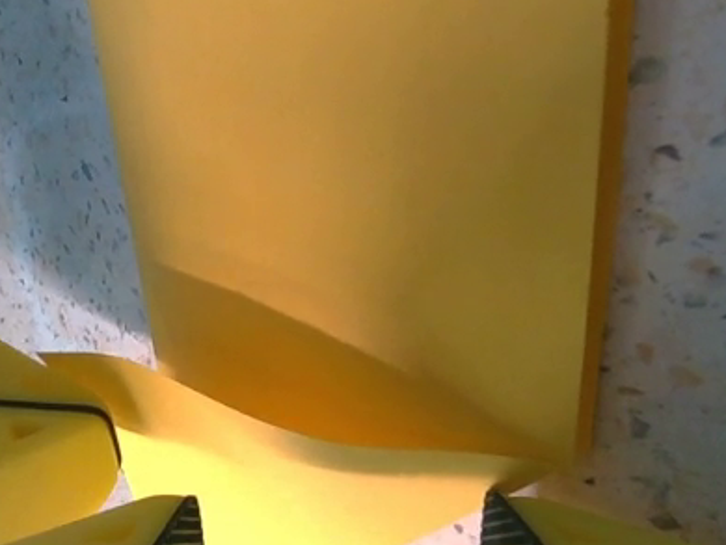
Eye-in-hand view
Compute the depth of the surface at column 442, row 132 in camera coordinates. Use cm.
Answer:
Roughly 8.6 cm
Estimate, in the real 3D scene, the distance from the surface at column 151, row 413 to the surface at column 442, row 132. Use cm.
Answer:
Roughly 8.3 cm
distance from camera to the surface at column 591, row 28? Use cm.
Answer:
Roughly 7.2 cm
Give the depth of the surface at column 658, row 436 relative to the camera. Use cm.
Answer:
Roughly 8.2 cm
